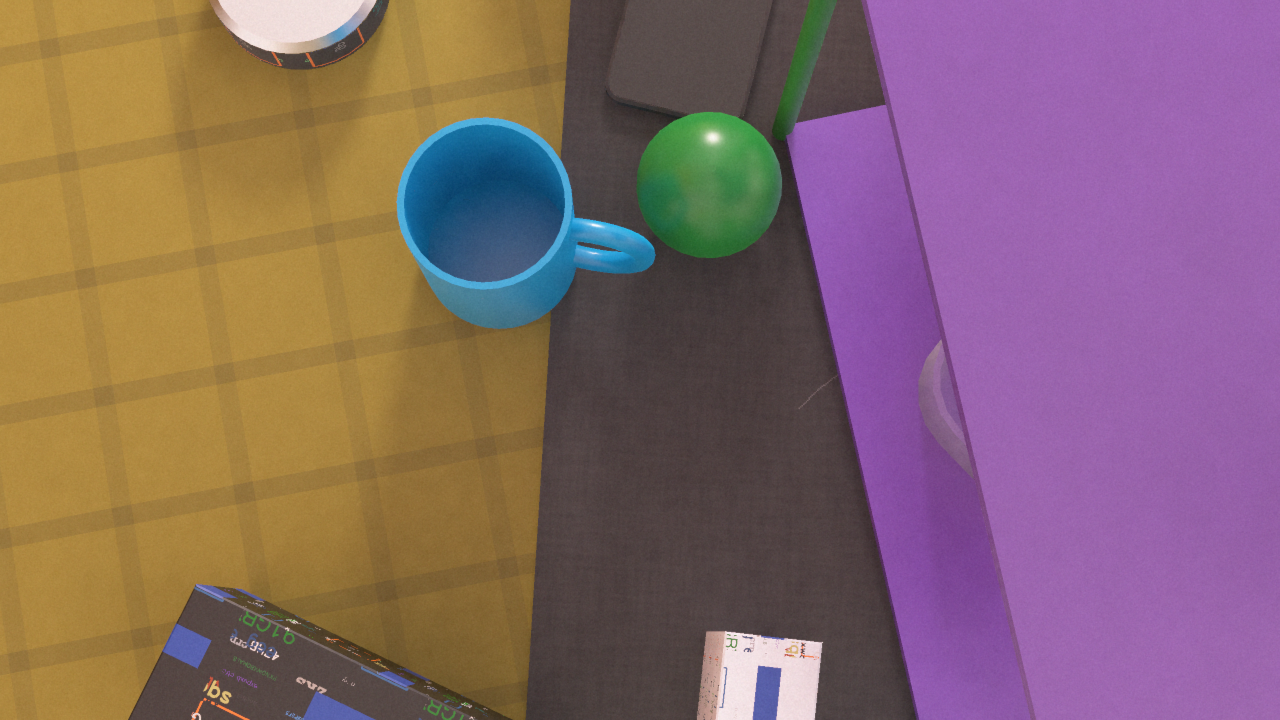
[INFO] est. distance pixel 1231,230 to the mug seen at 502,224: 15 in
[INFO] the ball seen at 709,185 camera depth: 34 in
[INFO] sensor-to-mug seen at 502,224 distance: 37 in
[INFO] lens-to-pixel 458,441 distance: 36 in
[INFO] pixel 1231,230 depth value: 26 in
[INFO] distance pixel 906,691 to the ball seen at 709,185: 10 in
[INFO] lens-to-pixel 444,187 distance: 35 in
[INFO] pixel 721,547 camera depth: 36 in
